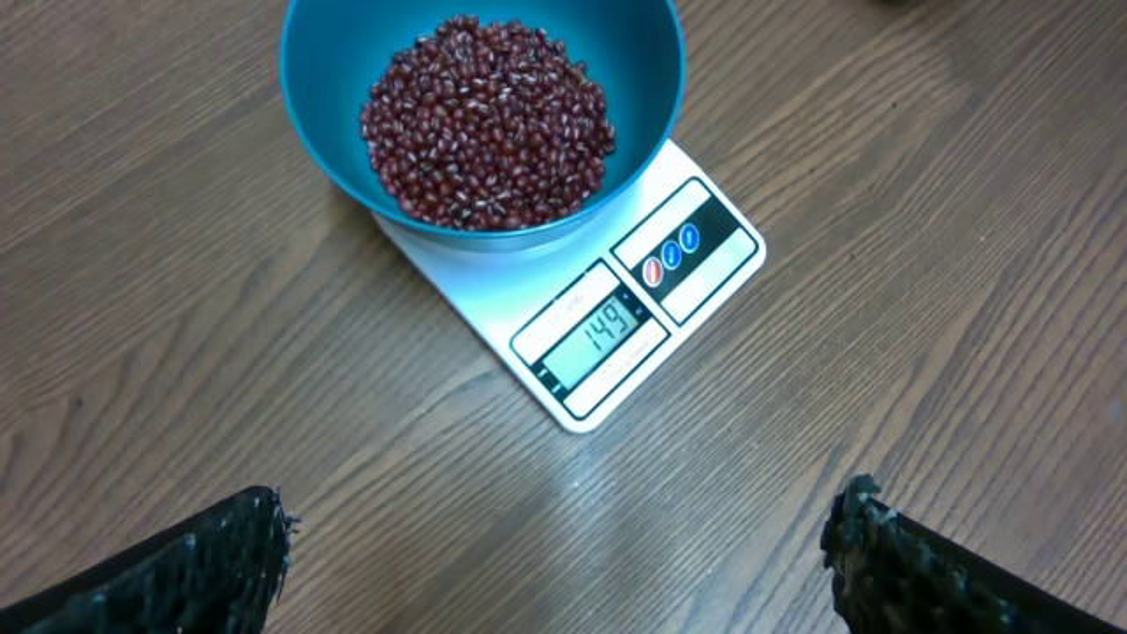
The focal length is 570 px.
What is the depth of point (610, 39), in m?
0.289
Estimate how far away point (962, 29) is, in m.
0.382
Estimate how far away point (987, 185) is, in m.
0.354
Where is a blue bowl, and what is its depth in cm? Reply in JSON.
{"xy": [342, 36], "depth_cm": 26.3}
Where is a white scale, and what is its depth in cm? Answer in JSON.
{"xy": [585, 307], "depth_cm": 29.7}
